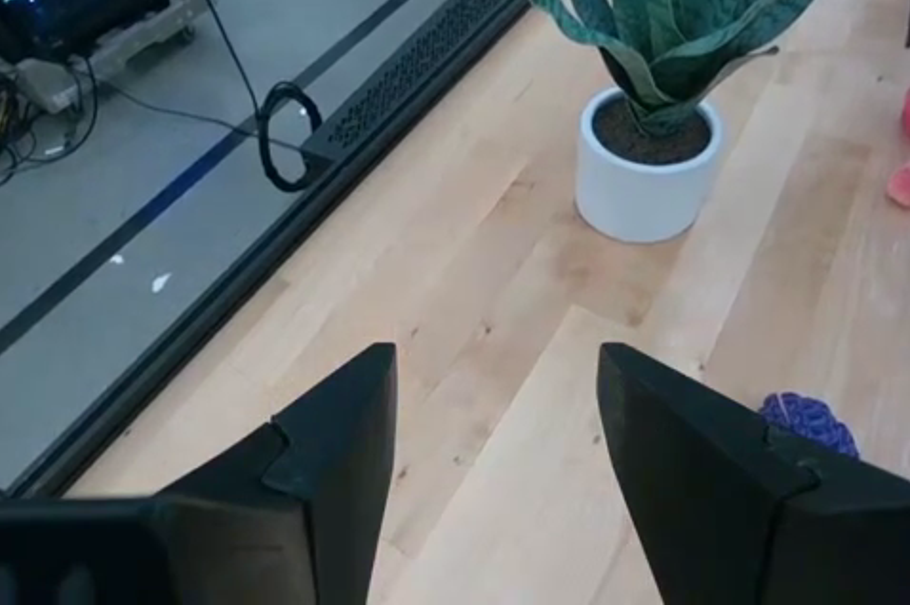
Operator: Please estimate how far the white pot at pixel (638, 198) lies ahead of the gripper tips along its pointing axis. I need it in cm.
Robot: 31.4 cm forward.
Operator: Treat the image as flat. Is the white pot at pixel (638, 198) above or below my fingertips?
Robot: The white pot at pixel (638, 198) appears above the fingertips in the image.
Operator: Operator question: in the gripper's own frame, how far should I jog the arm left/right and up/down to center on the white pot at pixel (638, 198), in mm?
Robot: Shift 119 mm to the right and 43 mm down.
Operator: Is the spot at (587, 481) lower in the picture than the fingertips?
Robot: Yes.
